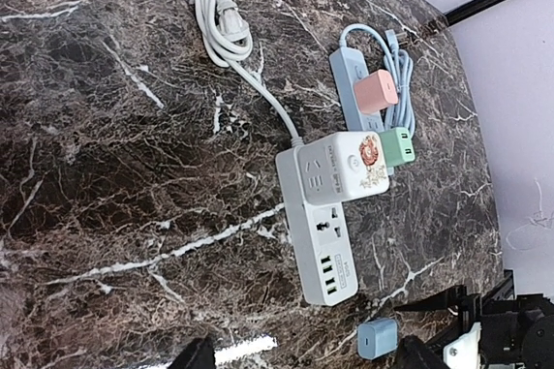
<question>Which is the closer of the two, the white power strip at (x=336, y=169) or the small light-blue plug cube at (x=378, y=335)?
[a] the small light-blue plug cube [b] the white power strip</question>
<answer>b</answer>
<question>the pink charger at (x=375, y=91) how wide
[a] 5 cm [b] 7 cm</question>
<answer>a</answer>
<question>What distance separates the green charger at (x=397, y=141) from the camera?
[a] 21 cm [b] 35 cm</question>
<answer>b</answer>
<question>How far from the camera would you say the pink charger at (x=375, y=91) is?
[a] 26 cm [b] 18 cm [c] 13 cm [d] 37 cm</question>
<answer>d</answer>
